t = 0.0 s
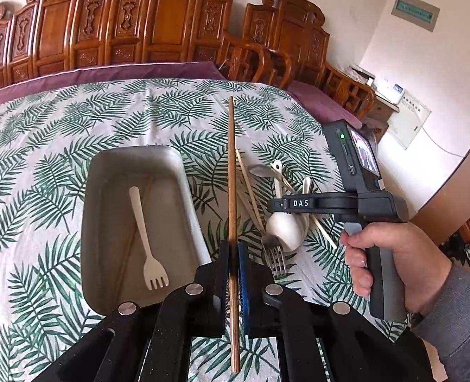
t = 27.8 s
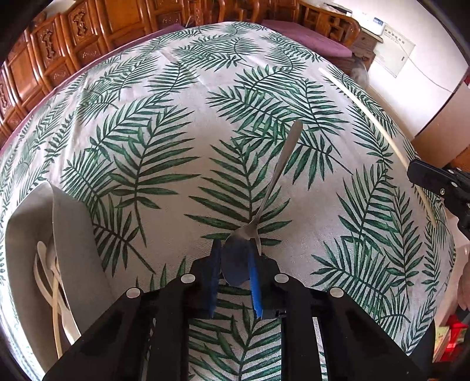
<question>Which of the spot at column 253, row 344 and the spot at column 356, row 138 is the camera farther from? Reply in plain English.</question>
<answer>In this photo, of the spot at column 253, row 344 and the spot at column 356, row 138, the more distant one is the spot at column 356, row 138.</answer>
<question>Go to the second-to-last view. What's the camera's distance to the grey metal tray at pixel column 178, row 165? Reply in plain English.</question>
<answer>By my estimate, the grey metal tray at pixel column 178, row 165 is 11.1 inches from the camera.</answer>
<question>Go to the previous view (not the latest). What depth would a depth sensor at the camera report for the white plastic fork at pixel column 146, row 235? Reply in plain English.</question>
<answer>Measured from the camera, the white plastic fork at pixel column 146, row 235 is 9.2 inches away.</answer>
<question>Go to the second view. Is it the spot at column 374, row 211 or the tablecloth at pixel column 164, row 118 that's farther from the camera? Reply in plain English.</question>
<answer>Between the spot at column 374, row 211 and the tablecloth at pixel column 164, row 118, the more distant from the lens is the tablecloth at pixel column 164, row 118.</answer>
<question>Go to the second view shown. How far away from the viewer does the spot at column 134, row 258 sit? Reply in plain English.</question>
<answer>The z-distance from the camera to the spot at column 134, row 258 is 4.8 inches.</answer>
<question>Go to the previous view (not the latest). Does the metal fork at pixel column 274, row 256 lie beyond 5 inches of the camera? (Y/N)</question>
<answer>Y.</answer>
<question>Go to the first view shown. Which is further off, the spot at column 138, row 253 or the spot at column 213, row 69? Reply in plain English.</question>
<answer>Between the spot at column 138, row 253 and the spot at column 213, row 69, the more distant from the lens is the spot at column 213, row 69.</answer>
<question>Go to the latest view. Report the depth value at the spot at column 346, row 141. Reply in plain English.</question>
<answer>The spot at column 346, row 141 sits 7.0 inches from the camera.</answer>
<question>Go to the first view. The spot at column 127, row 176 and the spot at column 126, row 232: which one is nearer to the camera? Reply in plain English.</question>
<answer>Checking the spot at column 127, row 176 against the spot at column 126, row 232, the one with less depth is the spot at column 126, row 232.</answer>
